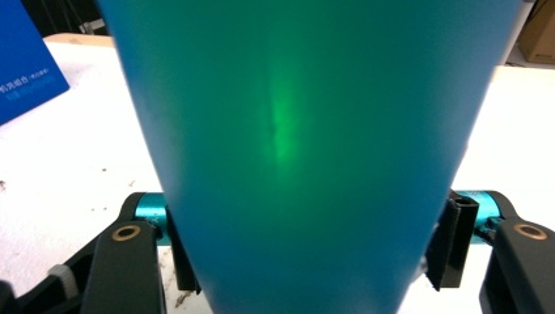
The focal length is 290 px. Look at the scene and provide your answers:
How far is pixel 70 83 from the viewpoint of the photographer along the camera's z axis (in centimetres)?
33.7

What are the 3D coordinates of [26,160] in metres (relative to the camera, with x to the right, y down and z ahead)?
(-0.203, 0.003, 0.229)

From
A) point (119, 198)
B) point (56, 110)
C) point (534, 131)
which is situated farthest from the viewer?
point (56, 110)

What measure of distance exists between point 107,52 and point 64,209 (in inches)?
11.96

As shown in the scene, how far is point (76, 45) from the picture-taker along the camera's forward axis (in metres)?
0.441

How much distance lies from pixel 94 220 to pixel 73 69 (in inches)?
11.20

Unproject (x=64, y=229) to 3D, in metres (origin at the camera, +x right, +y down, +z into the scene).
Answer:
(-0.131, 0.045, 0.174)

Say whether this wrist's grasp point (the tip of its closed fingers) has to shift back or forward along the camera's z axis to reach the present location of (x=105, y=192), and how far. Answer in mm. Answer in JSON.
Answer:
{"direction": "forward", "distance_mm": 83}

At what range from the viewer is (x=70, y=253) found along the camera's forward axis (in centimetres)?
16.1

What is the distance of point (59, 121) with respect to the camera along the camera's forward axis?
271 mm

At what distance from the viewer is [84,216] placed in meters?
0.181

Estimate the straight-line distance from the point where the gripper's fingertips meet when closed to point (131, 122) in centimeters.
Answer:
21.1

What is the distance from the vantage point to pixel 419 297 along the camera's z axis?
130 millimetres

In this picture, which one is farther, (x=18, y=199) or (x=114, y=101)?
(x=114, y=101)

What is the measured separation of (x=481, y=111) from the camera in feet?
0.781

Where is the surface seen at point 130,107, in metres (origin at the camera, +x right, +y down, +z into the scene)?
(-0.146, -0.048, 0.282)

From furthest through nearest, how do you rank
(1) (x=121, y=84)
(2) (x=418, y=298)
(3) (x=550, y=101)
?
1. (1) (x=121, y=84)
2. (3) (x=550, y=101)
3. (2) (x=418, y=298)

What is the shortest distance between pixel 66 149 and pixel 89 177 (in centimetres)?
5.2

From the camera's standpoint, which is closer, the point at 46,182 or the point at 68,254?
the point at 68,254

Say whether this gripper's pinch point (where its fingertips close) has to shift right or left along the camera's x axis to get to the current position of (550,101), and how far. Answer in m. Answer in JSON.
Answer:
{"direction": "right", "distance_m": 0.225}

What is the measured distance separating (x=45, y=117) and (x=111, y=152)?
0.113 m

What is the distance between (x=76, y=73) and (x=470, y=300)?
44.4cm

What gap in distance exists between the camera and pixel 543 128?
0.707 feet

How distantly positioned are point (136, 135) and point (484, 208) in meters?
0.247

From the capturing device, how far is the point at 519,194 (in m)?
0.171

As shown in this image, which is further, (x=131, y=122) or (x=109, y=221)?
(x=131, y=122)

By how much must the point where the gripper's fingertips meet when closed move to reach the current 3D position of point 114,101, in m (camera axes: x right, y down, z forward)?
(-0.178, -0.064, 0.182)
